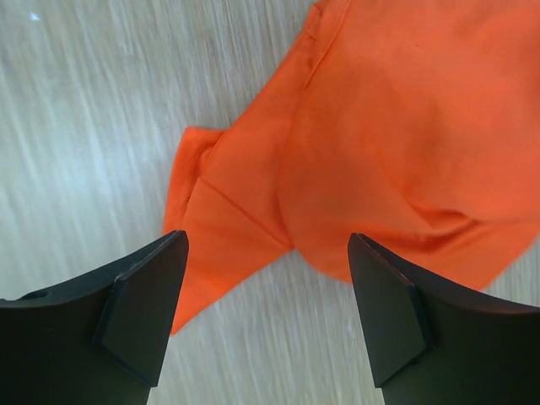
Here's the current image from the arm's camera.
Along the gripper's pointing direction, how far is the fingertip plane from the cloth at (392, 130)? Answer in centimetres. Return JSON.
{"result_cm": 6.4}
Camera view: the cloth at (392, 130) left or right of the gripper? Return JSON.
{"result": "right"}
